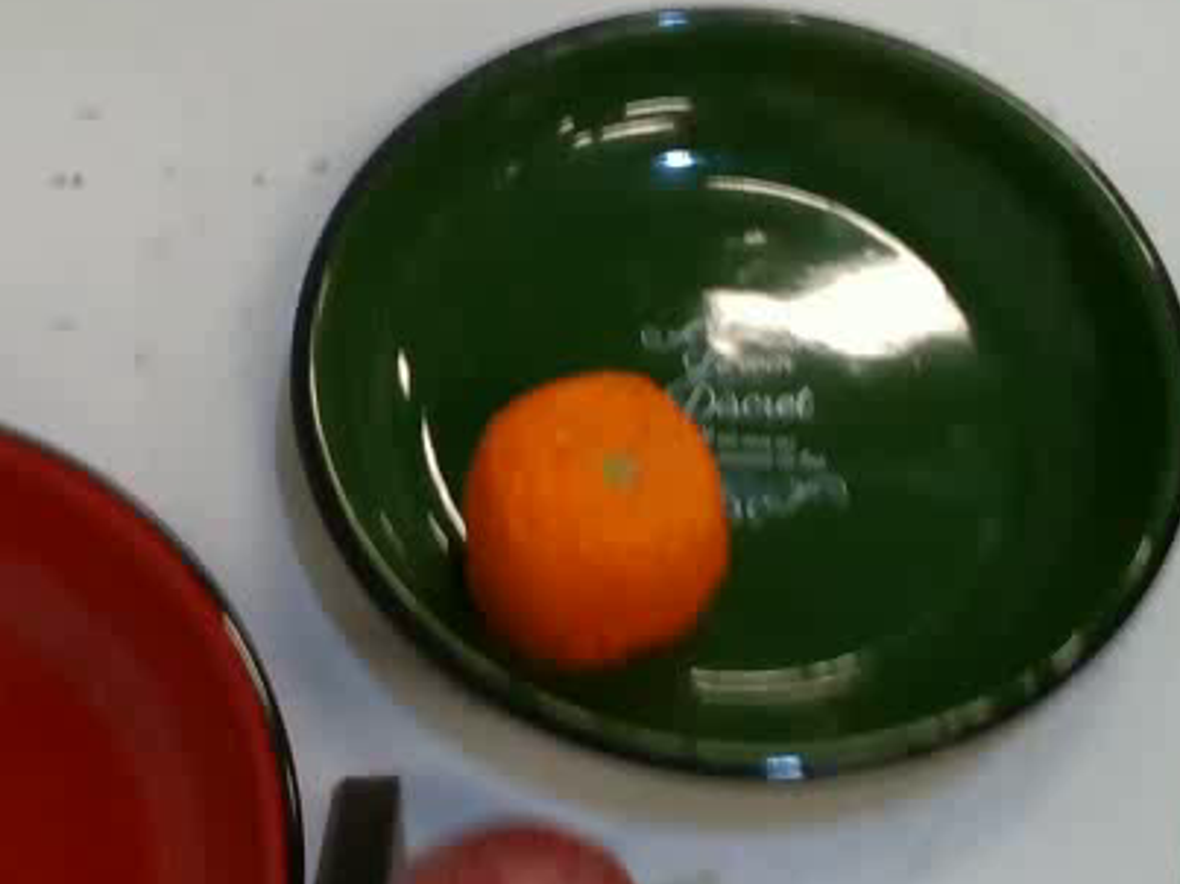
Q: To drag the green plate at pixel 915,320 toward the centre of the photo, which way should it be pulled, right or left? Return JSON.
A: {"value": "left"}
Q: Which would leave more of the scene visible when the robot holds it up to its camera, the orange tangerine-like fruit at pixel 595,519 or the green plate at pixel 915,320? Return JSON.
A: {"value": "the orange tangerine-like fruit"}
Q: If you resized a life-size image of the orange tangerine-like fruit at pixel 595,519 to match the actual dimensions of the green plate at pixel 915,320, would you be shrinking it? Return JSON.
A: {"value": "no"}
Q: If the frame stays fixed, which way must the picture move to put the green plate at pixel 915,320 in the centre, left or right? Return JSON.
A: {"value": "left"}
